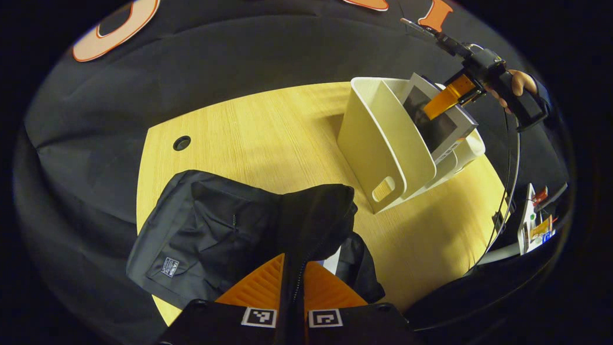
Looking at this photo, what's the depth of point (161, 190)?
36.0 centimeters
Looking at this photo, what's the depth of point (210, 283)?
22.7 centimeters
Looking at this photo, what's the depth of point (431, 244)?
34.4 centimeters
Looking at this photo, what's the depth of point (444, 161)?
33.2 centimeters
